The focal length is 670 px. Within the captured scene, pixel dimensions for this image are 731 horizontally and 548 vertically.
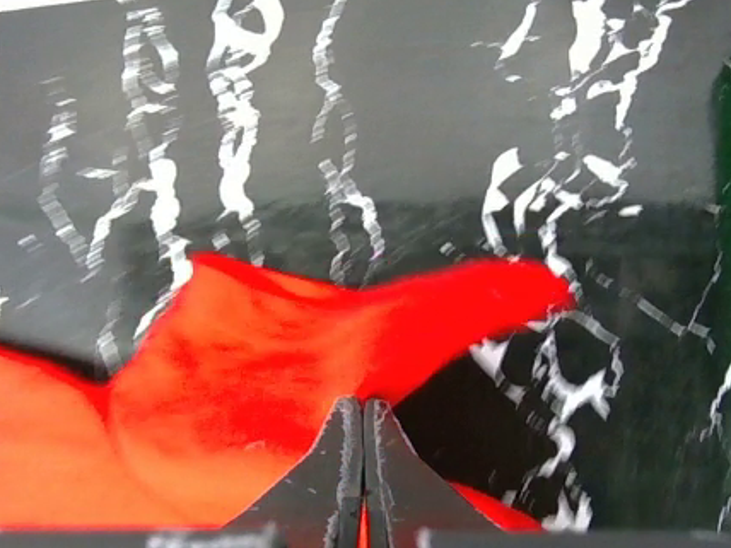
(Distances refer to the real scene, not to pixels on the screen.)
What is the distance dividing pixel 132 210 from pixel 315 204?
0.083m

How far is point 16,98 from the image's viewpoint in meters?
0.304

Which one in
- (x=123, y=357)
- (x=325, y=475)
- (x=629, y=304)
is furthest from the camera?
(x=123, y=357)

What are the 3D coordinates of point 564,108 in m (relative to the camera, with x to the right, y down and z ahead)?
(0.068, -0.056, 0.232)

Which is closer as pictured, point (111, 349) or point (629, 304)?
point (629, 304)

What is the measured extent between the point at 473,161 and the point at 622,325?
77 mm

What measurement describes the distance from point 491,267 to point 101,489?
195 millimetres

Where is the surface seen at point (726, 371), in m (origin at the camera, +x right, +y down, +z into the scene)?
(0.118, 0.032, 0.215)

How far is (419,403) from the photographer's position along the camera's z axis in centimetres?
24.7

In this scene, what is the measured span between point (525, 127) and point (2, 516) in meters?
0.287

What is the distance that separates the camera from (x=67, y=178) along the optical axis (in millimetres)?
295

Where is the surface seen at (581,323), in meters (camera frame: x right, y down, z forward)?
(0.075, 0.017, 0.229)

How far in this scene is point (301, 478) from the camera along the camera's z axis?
9.5 cm

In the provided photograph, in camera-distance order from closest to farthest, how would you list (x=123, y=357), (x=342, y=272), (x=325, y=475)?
(x=325, y=475) < (x=342, y=272) < (x=123, y=357)

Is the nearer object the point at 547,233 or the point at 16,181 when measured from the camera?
the point at 547,233

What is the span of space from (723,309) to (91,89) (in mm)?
261

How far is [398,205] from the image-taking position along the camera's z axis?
0.250 m

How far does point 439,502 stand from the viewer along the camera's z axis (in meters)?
0.086

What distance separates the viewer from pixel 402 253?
0.249 m

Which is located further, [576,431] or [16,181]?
[16,181]

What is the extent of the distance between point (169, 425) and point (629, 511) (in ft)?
0.582

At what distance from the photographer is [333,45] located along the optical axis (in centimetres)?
25.8

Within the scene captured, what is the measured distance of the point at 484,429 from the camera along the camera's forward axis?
0.239 m
